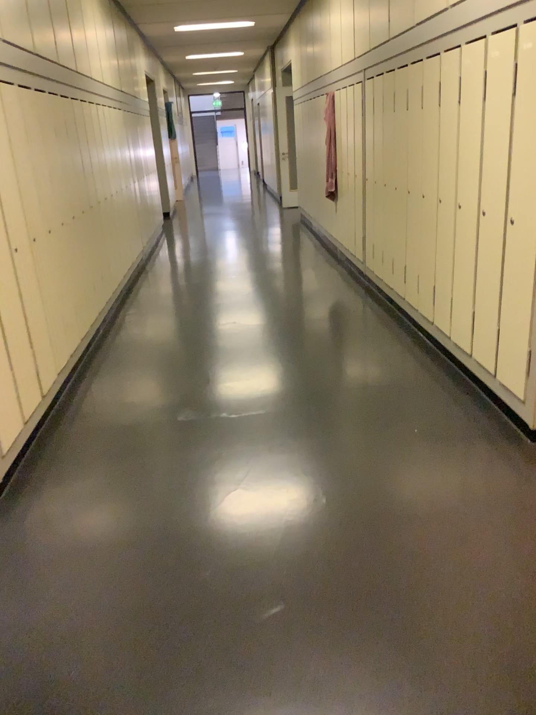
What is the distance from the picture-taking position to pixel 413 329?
168 inches

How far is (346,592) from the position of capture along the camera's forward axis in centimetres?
196

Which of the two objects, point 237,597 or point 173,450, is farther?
point 173,450

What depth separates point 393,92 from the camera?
418cm

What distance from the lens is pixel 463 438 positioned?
2.83 m

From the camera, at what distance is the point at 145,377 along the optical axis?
151 inches

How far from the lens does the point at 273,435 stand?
9.85 feet

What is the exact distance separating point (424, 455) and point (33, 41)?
11.0 ft

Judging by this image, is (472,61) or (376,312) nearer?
(472,61)

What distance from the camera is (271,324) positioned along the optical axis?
462 cm

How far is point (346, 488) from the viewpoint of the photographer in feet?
8.26

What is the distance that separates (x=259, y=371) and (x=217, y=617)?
6.62 feet

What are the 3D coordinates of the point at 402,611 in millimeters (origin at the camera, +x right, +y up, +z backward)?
(422, -817, -1865)

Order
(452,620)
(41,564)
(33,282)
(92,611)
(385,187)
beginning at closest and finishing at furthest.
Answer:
1. (452,620)
2. (92,611)
3. (41,564)
4. (33,282)
5. (385,187)

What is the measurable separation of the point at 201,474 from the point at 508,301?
162 centimetres

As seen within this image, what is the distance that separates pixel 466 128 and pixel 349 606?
2.36 metres

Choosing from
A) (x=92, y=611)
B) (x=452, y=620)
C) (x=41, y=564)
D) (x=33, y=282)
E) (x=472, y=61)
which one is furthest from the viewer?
(x=33, y=282)

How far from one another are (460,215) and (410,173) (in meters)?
0.90

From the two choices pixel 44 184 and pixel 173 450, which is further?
pixel 44 184

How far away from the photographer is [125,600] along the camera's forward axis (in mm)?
1993

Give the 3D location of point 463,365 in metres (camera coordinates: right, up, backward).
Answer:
(1.16, -0.10, -3.53)

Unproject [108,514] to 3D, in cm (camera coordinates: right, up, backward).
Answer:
(-65, -68, -246)

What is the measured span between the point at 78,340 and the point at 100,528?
6.17 ft
